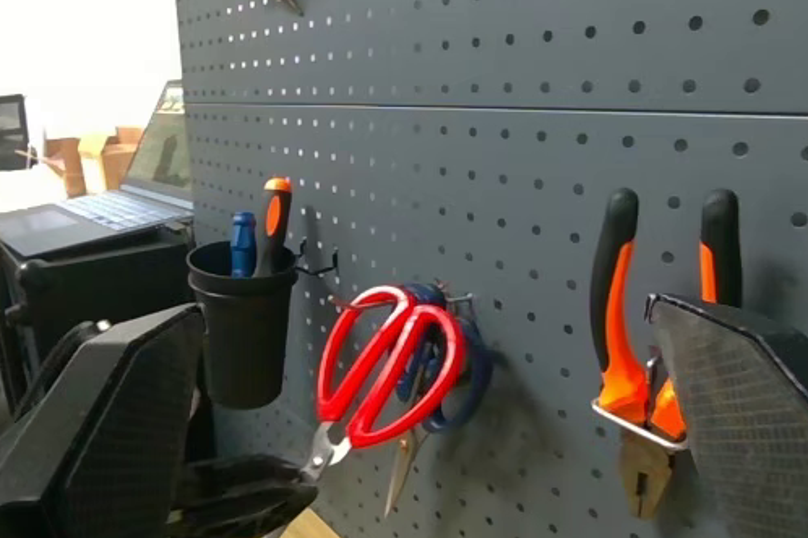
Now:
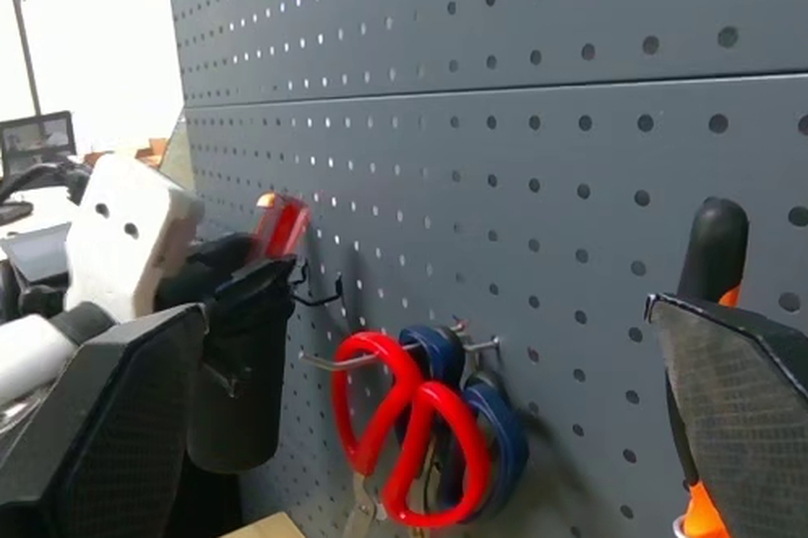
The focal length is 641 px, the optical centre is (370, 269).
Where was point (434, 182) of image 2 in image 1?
[424, 175]
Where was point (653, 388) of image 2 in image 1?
[581, 320]
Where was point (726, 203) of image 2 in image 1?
[626, 190]
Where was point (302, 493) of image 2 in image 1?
[284, 444]
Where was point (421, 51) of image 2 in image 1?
[418, 74]
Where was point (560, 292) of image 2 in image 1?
[519, 256]
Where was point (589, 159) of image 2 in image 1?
[543, 162]
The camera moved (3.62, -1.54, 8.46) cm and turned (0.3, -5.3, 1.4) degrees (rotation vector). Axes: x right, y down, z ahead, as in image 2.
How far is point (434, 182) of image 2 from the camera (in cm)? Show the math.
Same point in image 1: (424, 175)
Lens distortion: small
With the camera's turn undone = (424, 175) rotated by (-0.3, 5.3, -1.4) degrees = (482, 175)
Disparity in x = 482 - 434 = 48 px
Pixels from centre = 482 - 370 = 112 px
Depth = (focal length * move right - pixels from centre * move ahead) / disparity = (641 * 3.62 - 112 * 8.46) / 48 = (2320.42 - 947.52) / 48 = 1372.9 / 48 = 28.6 cm
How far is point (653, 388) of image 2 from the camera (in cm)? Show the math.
Same point in image 1: (581, 320)
Lens distortion: small
With the camera's turn undone = (581, 320) rotated by (-0.3, 5.3, -1.4) degrees = (650, 319)
Disparity in y = 319 - 388 = -69 px
Pixels from centre = 319 - 269 = 50 px
Depth = (focal length * move down - pixels from centre * move ahead) / disparity = (641 * (-1.54) - 50 * 8.46) / (-69) = (-987.14 - 423) / (-69) = -1410.14 / (-69) = 20.4 cm
